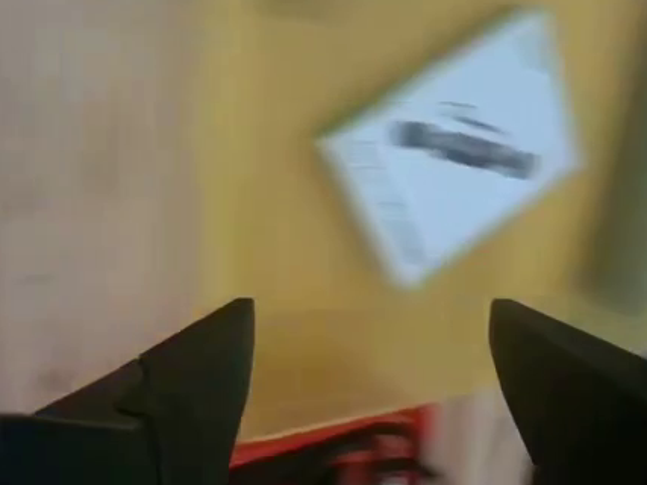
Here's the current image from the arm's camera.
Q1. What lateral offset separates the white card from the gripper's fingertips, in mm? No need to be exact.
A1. 47 right

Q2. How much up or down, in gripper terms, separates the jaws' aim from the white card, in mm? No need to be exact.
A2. 16 up

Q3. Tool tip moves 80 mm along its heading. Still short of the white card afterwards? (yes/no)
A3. yes

